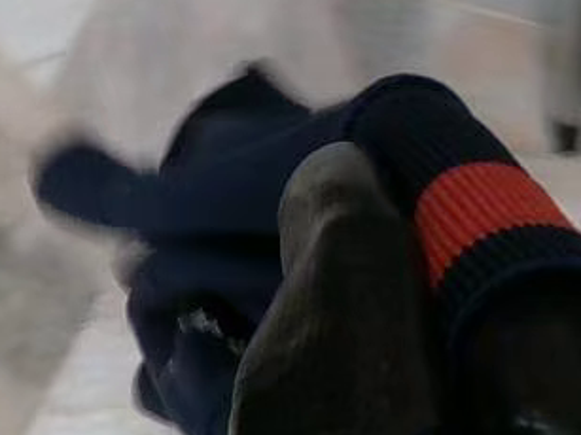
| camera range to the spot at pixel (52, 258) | 26.6 inches. |
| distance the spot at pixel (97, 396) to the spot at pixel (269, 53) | 13.5 inches. |
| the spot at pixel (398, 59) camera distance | 28.1 inches. |
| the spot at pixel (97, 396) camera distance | 25.6 inches. |
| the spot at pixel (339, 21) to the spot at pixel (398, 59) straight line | 2.7 inches. |
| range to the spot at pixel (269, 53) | 28.2 inches. |
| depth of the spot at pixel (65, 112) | 27.9 inches. |
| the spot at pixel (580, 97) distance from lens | 25.6 inches. |
